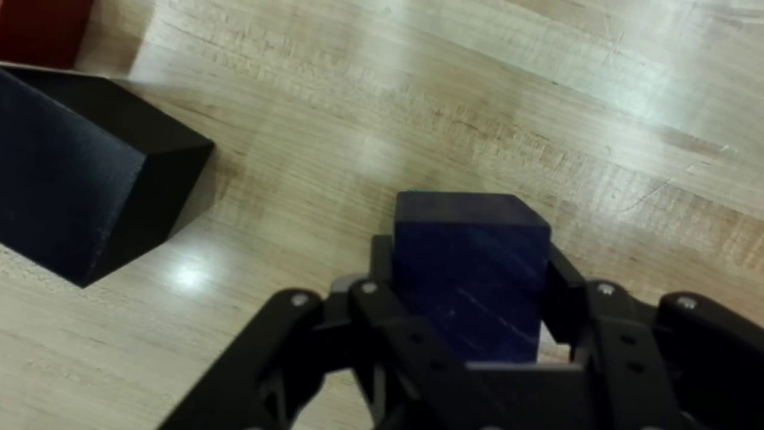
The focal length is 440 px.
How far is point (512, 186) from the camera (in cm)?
23.5
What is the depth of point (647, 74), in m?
0.219
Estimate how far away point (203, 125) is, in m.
0.232
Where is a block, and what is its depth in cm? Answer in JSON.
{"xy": [102, 160], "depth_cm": 17.0}
